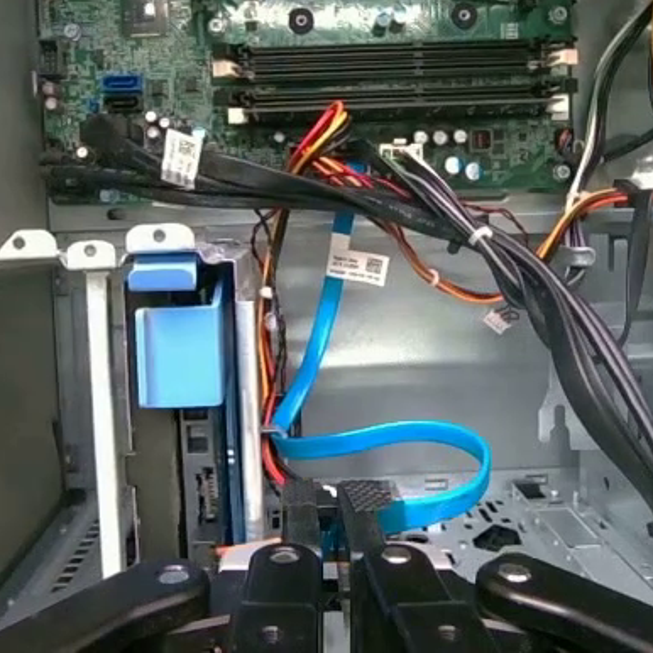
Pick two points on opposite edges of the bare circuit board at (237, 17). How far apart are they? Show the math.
Real span: about 24.3 cm
Edge pixels: (39, 17), (570, 17)
Apparent span = 570 - 39 = 531 px
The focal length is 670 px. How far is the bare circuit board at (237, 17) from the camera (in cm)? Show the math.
Depth = focal length * real span / apparent span = 670 * 24.3 / 531 = 30.7 cm
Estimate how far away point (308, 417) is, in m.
0.33
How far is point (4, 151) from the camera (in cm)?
26.3
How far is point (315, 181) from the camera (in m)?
0.24
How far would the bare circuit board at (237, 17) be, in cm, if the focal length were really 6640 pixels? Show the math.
Depth = focal length * real span / apparent span = 6640 * 24.3 / 531 = 303.9 cm
